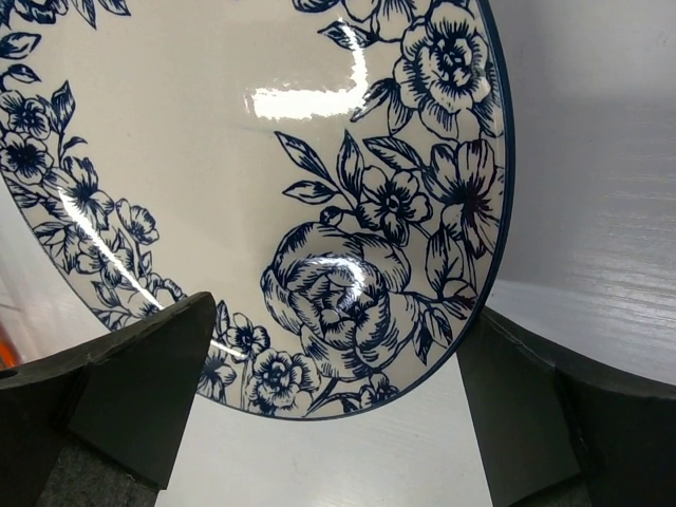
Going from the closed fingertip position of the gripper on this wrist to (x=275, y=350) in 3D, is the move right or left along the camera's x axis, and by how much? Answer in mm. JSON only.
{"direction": "left", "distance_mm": 25}

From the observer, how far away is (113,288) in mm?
200

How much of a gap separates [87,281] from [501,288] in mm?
190

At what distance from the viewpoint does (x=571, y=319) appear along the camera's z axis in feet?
0.49

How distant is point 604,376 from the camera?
0.248 ft

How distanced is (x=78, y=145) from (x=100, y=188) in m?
0.02

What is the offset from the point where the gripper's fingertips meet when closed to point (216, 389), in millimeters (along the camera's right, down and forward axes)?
(-53, 43, 36)

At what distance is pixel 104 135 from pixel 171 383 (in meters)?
0.13

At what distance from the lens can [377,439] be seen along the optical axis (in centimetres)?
21.8

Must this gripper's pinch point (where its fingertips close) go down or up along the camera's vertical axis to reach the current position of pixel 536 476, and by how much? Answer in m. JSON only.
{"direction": "down", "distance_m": 0.026}

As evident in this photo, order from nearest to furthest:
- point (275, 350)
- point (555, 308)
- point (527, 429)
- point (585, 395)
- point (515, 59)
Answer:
1. point (585, 395)
2. point (527, 429)
3. point (515, 59)
4. point (555, 308)
5. point (275, 350)

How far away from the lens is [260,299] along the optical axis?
0.589ft

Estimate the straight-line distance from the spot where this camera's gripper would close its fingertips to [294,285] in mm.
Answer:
27

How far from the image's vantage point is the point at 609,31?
112 millimetres

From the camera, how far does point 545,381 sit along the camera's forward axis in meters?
0.08

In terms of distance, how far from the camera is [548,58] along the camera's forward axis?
0.12m

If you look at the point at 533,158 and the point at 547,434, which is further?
the point at 533,158

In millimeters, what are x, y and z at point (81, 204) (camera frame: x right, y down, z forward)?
(-127, -22, 196)

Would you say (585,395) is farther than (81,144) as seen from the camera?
No

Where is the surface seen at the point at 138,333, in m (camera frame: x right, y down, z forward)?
(-0.052, 0.020, 0.102)

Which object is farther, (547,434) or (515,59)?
(515,59)

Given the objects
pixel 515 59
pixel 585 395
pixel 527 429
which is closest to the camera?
pixel 585 395

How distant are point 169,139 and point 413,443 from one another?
18.6 cm

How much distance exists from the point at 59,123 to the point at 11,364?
283 millimetres

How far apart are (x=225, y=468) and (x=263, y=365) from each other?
0.549 ft

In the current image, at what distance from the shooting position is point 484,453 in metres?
0.11

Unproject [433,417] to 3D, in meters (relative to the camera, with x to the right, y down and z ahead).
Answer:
(0.041, 0.079, 0.196)
